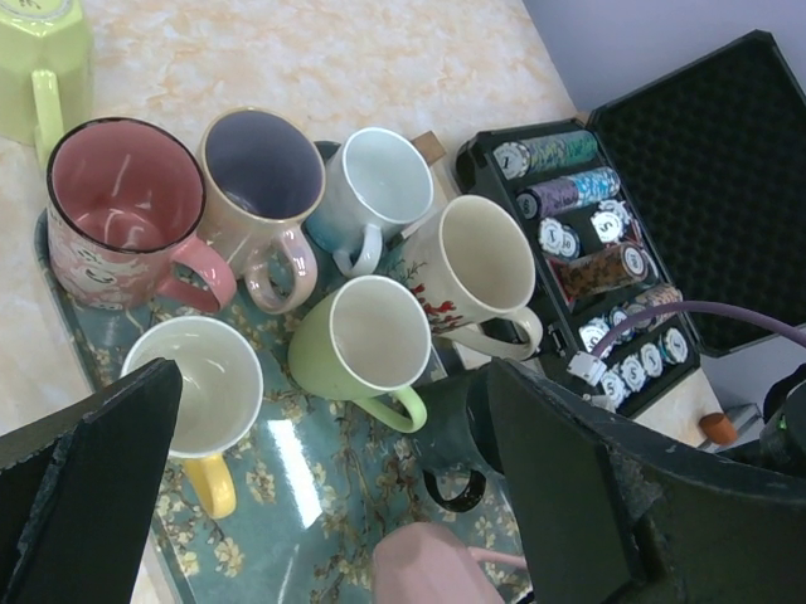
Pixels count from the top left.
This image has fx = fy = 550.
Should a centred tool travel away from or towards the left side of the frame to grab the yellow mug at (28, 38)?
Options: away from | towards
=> towards
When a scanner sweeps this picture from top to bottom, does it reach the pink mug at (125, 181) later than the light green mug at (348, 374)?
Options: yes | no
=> no
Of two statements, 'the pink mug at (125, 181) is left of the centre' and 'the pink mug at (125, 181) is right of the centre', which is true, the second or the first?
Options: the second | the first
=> the first
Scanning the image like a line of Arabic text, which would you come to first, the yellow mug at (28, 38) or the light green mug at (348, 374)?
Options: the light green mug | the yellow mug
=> the light green mug
